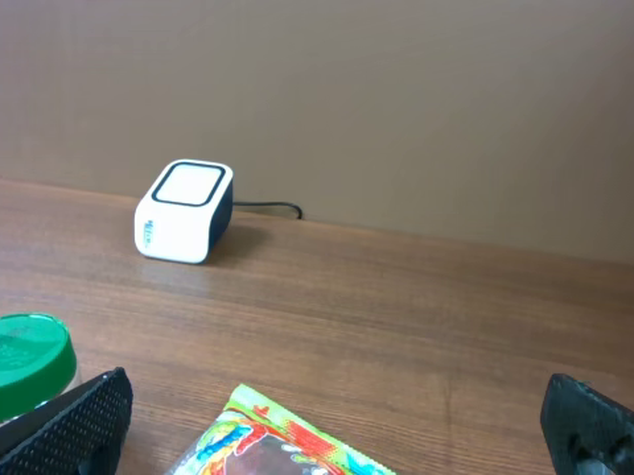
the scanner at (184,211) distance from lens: 489 millimeters
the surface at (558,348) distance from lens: 405 millimeters
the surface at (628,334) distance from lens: 433 millimeters
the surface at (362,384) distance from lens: 347 millimeters
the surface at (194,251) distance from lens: 495 millimeters
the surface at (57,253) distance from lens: 506 millimeters
